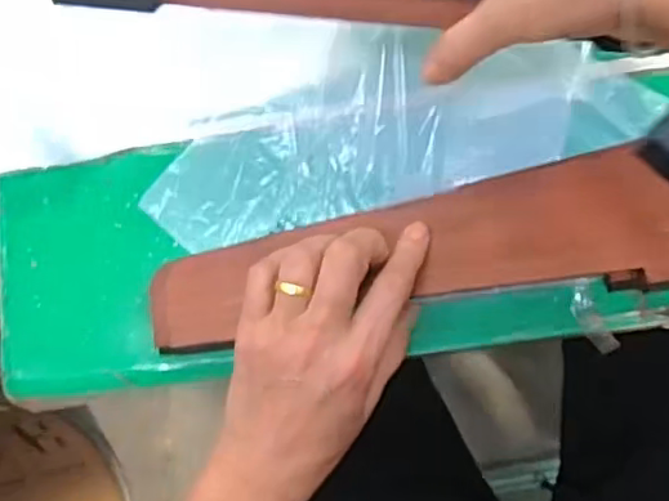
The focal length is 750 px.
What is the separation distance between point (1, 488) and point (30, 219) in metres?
0.439

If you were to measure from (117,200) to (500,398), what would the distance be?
696 millimetres

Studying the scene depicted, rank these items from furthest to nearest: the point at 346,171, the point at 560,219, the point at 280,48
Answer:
the point at 280,48 > the point at 346,171 > the point at 560,219

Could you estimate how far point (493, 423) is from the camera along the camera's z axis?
1.015 meters

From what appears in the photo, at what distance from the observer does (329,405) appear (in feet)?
1.249

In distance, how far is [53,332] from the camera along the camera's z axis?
0.471 metres

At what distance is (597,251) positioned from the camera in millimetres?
412

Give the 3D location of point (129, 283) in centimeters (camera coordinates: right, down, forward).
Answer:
(-12.7, 2.1, 46.5)

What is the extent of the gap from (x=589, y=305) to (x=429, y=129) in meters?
0.139

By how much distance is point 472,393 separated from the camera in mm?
1039

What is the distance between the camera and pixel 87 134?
19.18 inches

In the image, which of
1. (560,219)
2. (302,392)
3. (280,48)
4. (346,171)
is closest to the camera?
(302,392)

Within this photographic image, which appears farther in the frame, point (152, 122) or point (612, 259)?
point (152, 122)

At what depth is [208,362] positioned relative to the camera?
461 millimetres

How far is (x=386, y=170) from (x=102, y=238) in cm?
18.4

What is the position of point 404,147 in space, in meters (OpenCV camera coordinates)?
(0.042, -0.062, 0.452)

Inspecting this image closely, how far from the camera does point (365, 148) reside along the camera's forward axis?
0.456 m

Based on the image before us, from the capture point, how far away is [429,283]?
42.0 centimetres

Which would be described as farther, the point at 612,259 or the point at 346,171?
the point at 346,171

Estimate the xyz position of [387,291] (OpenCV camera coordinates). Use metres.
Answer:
(0.027, 0.021, 0.388)

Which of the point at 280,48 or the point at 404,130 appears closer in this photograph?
the point at 404,130

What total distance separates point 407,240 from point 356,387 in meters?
0.084

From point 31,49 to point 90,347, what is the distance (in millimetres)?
194
